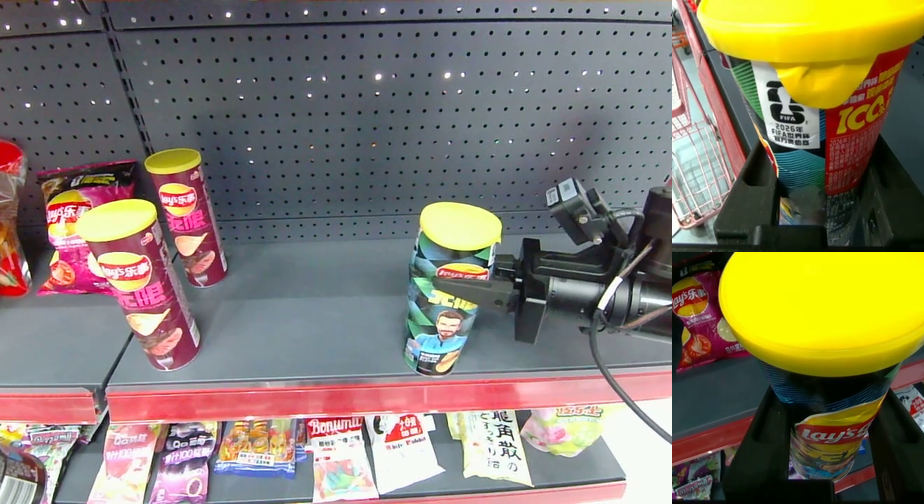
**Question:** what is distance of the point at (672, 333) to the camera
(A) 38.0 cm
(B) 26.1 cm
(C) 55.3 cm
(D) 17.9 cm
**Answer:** C

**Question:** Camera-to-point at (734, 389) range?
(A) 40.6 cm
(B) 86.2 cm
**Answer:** A

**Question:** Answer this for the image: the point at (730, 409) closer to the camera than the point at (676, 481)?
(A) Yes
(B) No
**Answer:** A

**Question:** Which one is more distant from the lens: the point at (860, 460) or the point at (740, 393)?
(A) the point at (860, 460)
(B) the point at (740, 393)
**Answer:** A

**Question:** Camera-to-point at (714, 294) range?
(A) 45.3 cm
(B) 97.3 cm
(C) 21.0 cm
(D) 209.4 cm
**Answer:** A

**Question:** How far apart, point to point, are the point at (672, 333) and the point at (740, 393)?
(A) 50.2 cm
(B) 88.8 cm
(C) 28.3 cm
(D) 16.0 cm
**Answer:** C

